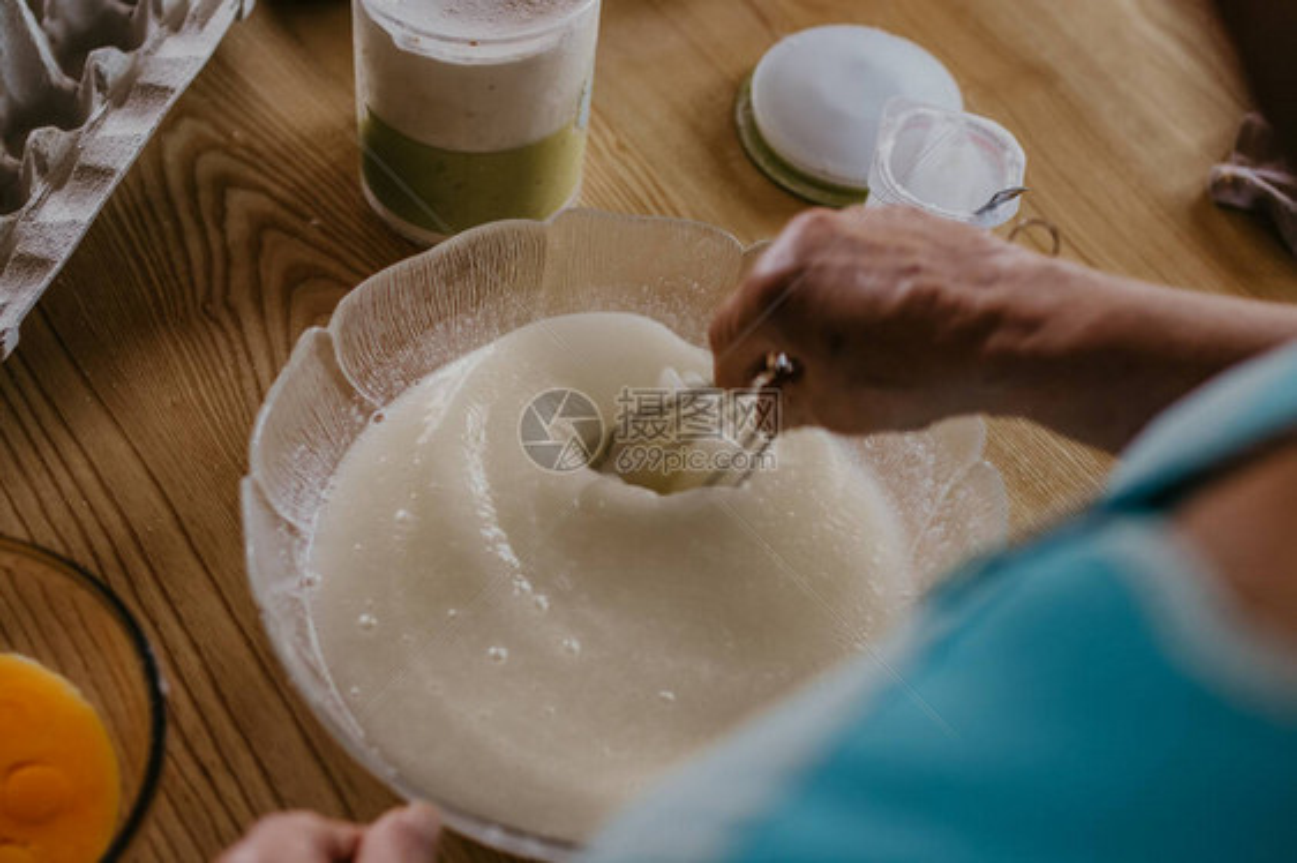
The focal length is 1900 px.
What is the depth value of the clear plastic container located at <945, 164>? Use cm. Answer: Its depth is about 83.6 cm.
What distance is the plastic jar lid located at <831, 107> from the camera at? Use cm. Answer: 86.7 cm.
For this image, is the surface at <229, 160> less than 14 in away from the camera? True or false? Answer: false
